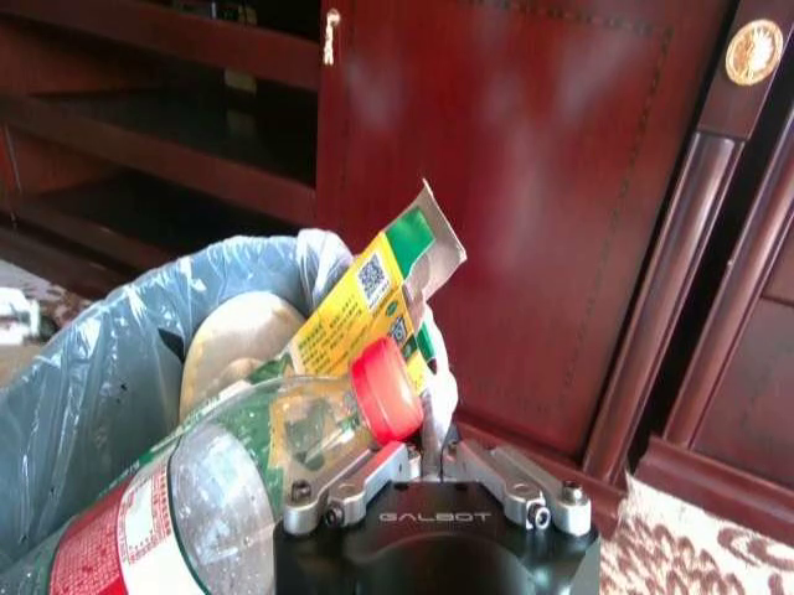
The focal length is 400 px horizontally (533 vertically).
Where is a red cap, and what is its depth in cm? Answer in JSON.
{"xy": [390, 403], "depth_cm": 15.2}
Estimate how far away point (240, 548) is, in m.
0.142
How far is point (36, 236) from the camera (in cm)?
84.7
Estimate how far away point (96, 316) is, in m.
0.221
